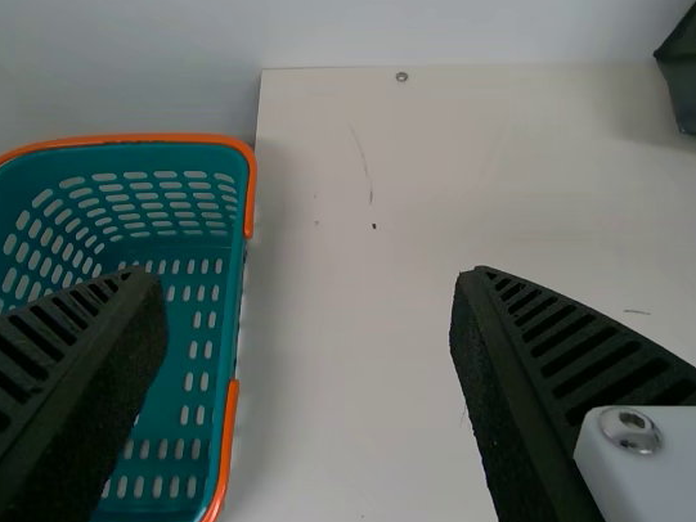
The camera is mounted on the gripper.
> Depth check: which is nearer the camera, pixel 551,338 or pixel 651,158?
pixel 551,338
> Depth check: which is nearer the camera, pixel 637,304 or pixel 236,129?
pixel 637,304
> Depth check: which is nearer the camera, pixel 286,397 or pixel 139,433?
pixel 286,397
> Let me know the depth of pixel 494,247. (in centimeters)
48.6 cm
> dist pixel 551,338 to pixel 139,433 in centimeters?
49.5 cm
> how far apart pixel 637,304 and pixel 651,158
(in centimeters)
17.3 cm
